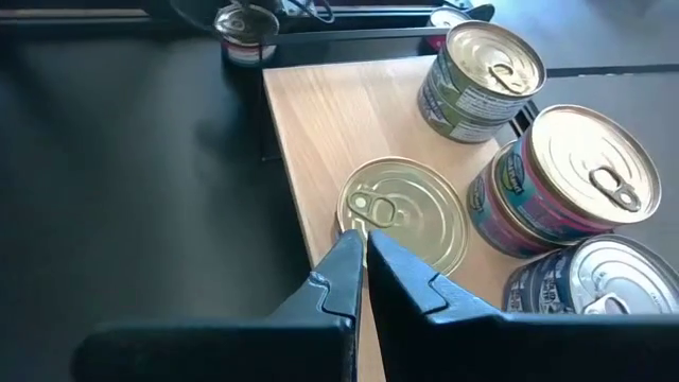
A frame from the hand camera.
Prompt: What's the camera depth reading for pixel (x=74, y=135)? In centimetres, please.
Response: about 40.1 cm

Prompt: depth check: pixel (x=371, y=92) beyond the flat gold tin at (x=404, y=215)? Return a boolean.
Response: true

Prompt: Which of these two is further from the camera: pixel (x=146, y=282), pixel (x=615, y=258)?
Response: pixel (x=146, y=282)

Prompt: What's the z-distance of pixel (x=595, y=145) from the camera? In centimetres, please.
Response: about 22.4 cm

